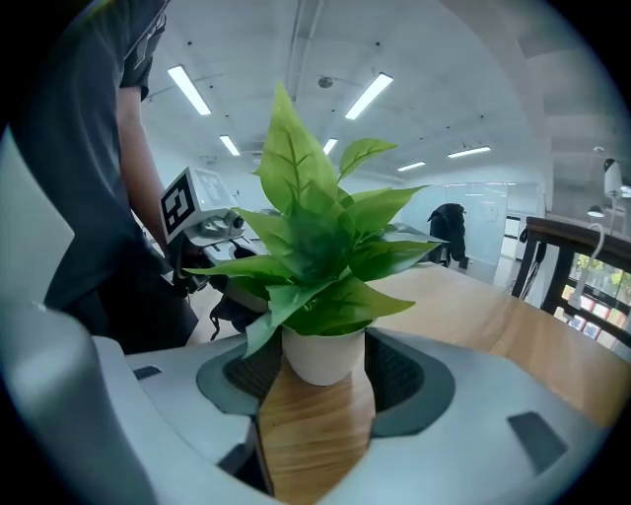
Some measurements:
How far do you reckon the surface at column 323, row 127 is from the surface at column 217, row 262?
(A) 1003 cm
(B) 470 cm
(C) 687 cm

(B)

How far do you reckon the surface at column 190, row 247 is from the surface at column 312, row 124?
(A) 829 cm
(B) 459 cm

(B)

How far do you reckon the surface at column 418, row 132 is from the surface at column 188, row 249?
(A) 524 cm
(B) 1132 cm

(A)

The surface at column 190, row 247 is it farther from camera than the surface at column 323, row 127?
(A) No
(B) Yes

(A)

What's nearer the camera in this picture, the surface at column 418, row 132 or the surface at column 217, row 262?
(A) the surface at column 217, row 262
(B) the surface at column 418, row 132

(A)

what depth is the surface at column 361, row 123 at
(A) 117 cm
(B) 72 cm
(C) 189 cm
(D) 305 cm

(D)

